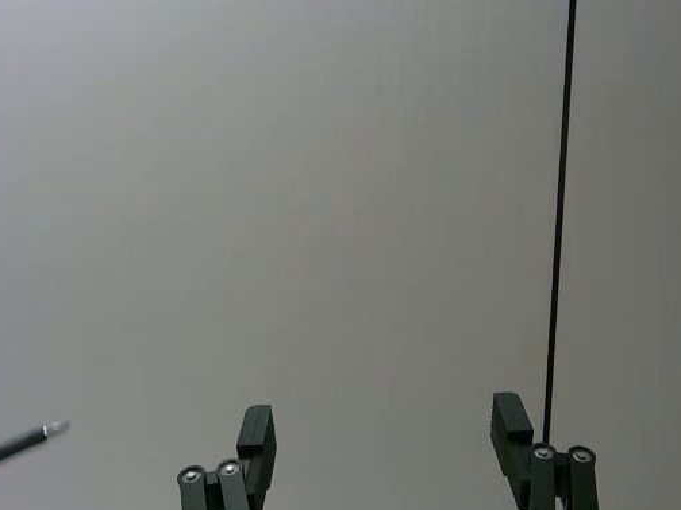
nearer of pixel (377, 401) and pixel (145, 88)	Pixel (377, 401).
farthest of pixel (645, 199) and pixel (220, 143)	Pixel (220, 143).
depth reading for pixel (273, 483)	16.0 inches.
